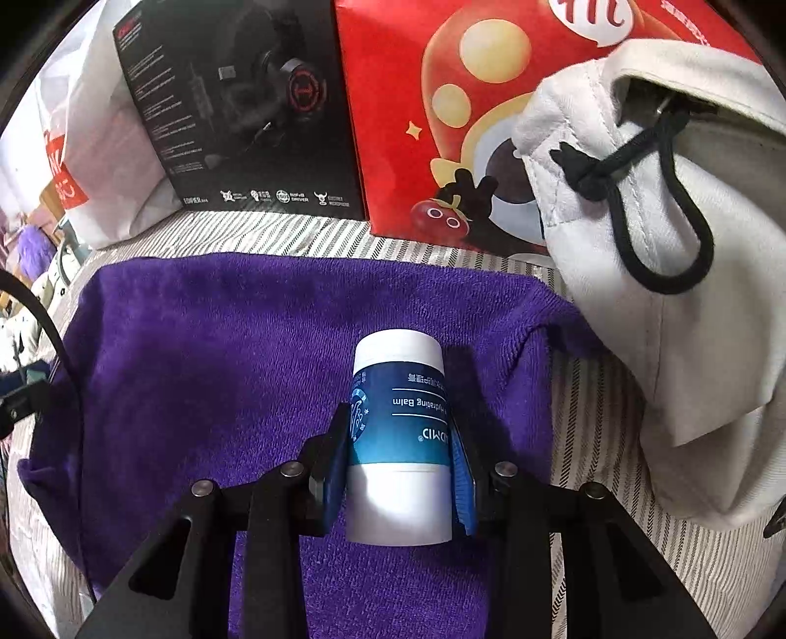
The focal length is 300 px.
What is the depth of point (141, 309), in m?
0.163
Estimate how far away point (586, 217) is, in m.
0.067
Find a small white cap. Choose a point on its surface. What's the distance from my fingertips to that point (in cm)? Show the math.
Where the fingertips would meet: at (401, 417), depth ≈ 12.9 cm
Small white cap: at (397, 344), depth ≈ 10.7 cm
Forward = object depth − fingertip depth = 10.7 − 12.9 = -2.2 cm
Right of the fingertips ≈ -0.2 cm
Down from the fingertips ≈ -3.3 cm
Distance = √(forward² + right² + down²) = √((-2.2)² + (-0.2)² + (-3.3)²) = 4.0 cm
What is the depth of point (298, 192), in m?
0.192
